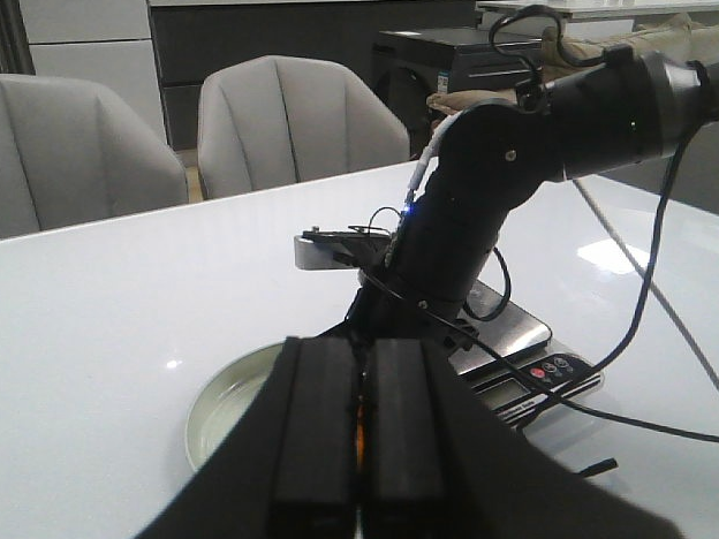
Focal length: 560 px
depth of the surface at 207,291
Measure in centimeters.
67 cm

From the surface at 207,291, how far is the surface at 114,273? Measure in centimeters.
13 cm

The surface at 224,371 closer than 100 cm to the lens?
yes

